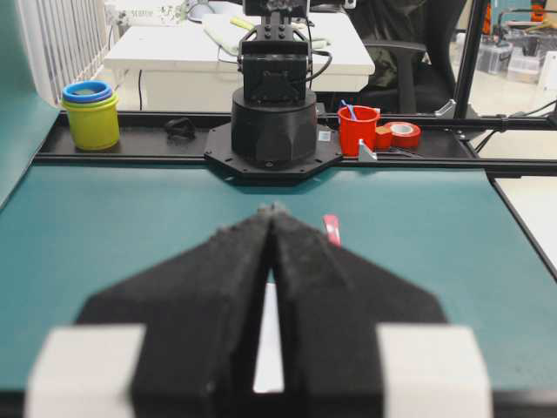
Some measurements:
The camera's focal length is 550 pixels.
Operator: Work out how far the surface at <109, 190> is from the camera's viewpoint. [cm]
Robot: Maybe 72.8 centimeters.
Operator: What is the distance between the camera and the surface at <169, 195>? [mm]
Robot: It's 720 millimeters away.
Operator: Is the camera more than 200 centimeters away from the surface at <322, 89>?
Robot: no
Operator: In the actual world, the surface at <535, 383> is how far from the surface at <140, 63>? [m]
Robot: roughly 1.133 meters
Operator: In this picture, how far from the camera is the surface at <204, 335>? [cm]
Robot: Depth: 5.9 centimeters.
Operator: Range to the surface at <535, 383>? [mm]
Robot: Around 474 millimeters.
